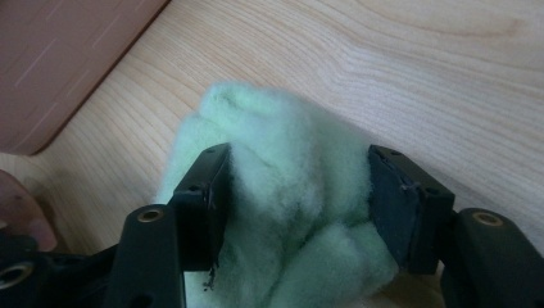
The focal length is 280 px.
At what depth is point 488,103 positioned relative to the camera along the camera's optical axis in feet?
0.343

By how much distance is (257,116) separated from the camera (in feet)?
0.334

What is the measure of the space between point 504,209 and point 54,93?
0.824 feet

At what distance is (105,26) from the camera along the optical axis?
0.185m

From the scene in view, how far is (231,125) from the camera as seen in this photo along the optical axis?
0.106 m

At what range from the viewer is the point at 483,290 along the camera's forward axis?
4.9 cm

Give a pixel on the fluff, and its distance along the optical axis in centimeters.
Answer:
[295,193], 8.3 centimeters

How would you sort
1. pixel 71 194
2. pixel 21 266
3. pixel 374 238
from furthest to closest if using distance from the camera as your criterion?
pixel 71 194 > pixel 374 238 > pixel 21 266

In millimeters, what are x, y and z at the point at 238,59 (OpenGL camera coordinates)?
(-19, 54, -161)

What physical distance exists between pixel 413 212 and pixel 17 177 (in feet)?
0.876

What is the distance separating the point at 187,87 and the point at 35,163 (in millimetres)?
139

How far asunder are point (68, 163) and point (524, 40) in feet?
0.842

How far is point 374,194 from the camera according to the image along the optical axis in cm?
8.9

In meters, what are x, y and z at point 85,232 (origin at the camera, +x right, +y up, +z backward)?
(-0.110, -0.047, -0.164)

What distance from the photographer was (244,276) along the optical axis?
0.082m

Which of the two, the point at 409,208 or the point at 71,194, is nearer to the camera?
the point at 409,208

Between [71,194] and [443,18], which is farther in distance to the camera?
[71,194]

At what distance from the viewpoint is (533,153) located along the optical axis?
9.4cm
